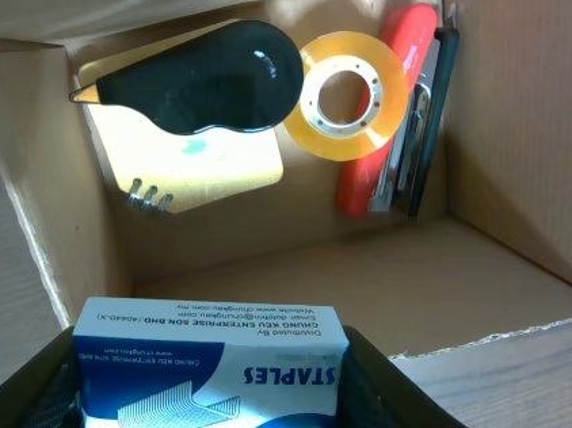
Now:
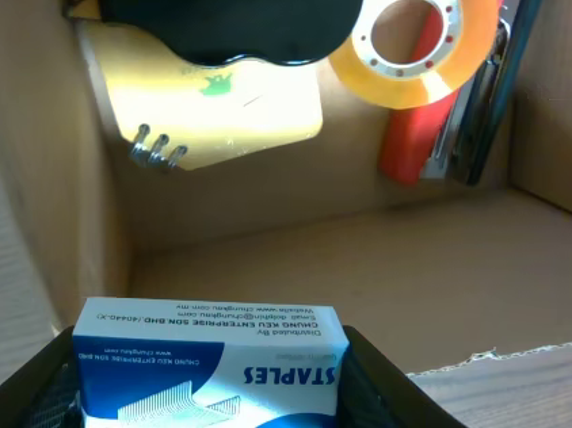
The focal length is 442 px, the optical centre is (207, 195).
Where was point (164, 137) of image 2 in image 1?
[154, 188]
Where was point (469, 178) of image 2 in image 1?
[410, 210]
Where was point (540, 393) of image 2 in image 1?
[500, 393]
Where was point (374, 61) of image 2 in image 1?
[320, 122]
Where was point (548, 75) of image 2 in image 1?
[466, 125]
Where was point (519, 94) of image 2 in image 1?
[449, 140]
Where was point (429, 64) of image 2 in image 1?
[363, 124]
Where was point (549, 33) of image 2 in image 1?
[463, 92]
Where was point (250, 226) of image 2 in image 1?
[230, 256]
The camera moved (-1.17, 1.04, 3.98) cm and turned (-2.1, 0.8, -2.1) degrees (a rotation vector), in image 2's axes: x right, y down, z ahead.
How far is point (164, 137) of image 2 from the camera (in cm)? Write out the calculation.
Same point in image 1: (154, 188)
Lens distortion: small
Corrected for the turn = (154, 188) rotated by (2.1, -0.8, 2.1) degrees = (148, 170)
Parallax in y = 170 - 137 = 33 px
Pixels from centre = 170 - 195 = -25 px
Depth = (focal length × move down - pixels from centre × move ahead) / parallax = (442 × 1.04 - (-25) × 3.98) / 33 = (459.68 - (-99.5)) / 33 = 559.18 / 33 = 16.9 cm
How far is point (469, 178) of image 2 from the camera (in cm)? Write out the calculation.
Same point in image 1: (410, 210)
Lens distortion: small
Corrected for the turn = (410, 210) rotated by (2.1, -0.8, 2.1) degrees = (402, 201)
Parallax in x = 402 - 469 = -67 px
Pixels from centre = 402 - 207 = 195 px
Depth = (focal length × move right - pixels from centre × move ahead) / parallax = (442 × (-1.17) - 195 × 3.98) / (-67) = (-517.14 - 776.1) / (-67) = -1293.24 / (-67) = 19.3 cm
